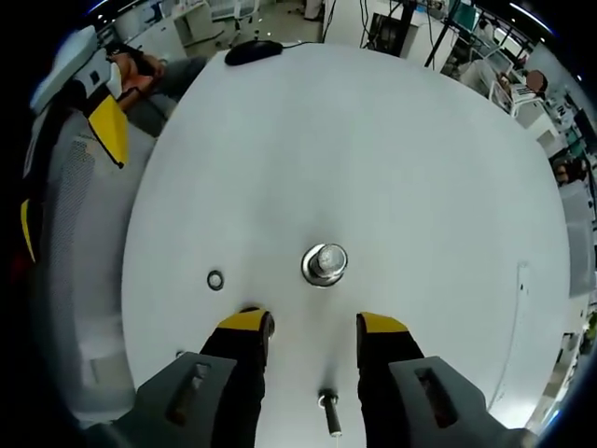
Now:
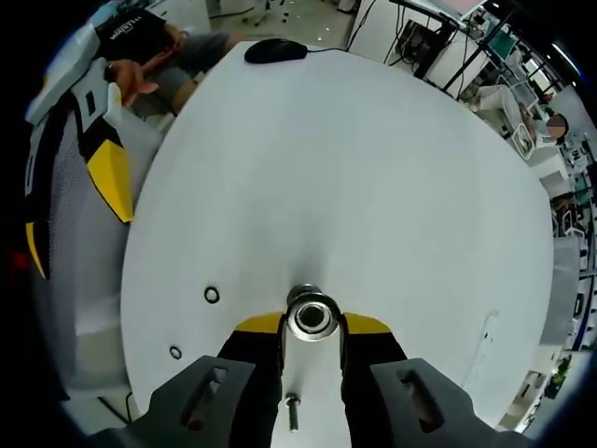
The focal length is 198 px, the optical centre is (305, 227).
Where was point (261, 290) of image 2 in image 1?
[269, 265]
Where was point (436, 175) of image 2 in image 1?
[427, 131]
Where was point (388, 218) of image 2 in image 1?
[391, 173]
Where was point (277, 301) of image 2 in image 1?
[288, 274]
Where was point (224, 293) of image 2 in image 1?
[228, 277]
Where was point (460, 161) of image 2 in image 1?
[448, 119]
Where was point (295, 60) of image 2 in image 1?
[273, 56]
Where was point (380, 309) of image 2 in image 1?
[405, 268]
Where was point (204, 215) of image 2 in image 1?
[201, 198]
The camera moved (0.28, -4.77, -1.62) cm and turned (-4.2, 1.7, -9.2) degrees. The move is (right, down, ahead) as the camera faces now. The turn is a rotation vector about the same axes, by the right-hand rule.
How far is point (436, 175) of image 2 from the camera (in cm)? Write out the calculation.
In image 1: (427, 131)
Lens distortion: too large to triangulate
Depth by eye ~ 22.6 cm
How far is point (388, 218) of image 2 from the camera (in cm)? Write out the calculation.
In image 1: (391, 173)
Lens distortion: too large to triangulate
Depth by eye ~ 20.9 cm
